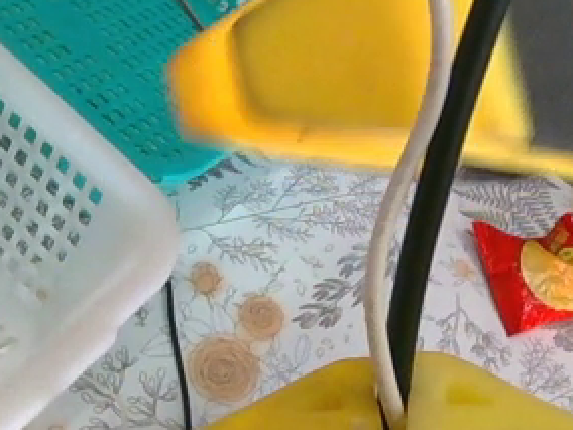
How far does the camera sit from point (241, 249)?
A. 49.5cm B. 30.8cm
A. 49.5cm
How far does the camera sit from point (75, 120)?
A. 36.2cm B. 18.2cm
A. 36.2cm
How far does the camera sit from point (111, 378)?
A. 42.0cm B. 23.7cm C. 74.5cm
A. 42.0cm
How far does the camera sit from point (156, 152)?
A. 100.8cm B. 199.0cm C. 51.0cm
C. 51.0cm
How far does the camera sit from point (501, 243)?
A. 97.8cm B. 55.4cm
B. 55.4cm
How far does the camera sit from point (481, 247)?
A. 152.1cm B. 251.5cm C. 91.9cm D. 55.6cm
D. 55.6cm
